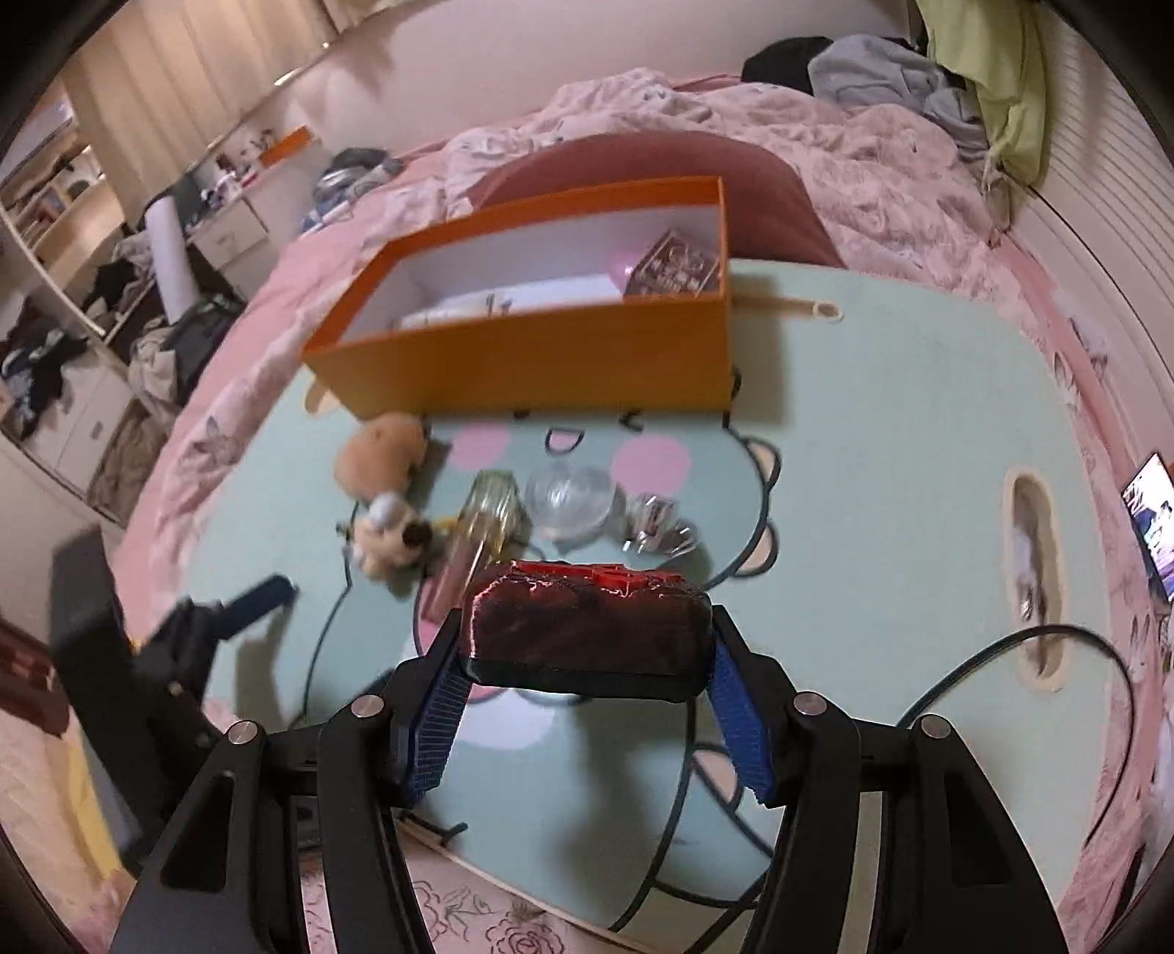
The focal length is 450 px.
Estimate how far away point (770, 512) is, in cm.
17.0
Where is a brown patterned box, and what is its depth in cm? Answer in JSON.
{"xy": [672, 268], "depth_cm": 22.0}
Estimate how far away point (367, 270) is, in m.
0.260
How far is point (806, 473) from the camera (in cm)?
17.4
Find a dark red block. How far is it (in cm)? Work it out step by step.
Location: (588, 632)
Edges: (584, 697), (591, 565)
Apparent size = √((591 - 584)² + (697 - 565)²) = 132 px
Physical size ≈ 3.2 cm
Distance from the camera = focal length · physical size / apparent size = 450 · 3.2 / 132 = 10.9 cm
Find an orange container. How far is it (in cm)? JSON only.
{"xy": [529, 367], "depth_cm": 20.2}
